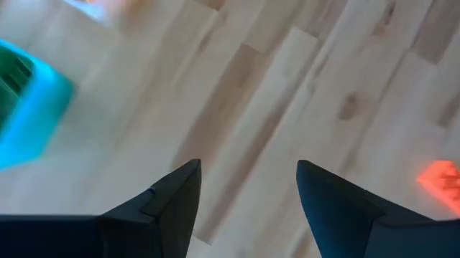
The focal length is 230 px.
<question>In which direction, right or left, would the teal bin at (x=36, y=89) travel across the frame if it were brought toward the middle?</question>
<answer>Right.</answer>
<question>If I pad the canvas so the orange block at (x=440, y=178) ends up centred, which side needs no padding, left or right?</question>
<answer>Left.</answer>
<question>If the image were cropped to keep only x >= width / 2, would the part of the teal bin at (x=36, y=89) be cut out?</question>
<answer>Yes.</answer>
